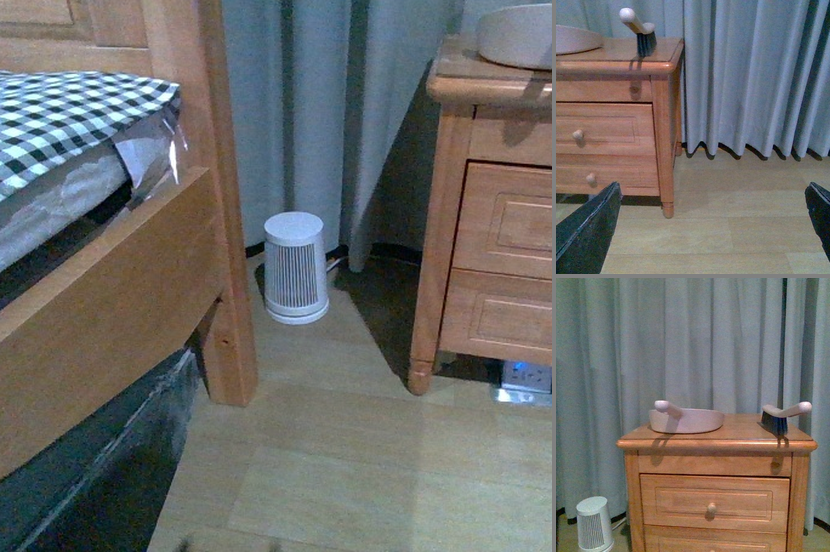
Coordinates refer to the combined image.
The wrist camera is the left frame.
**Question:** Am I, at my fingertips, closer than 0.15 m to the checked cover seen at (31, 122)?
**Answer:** no

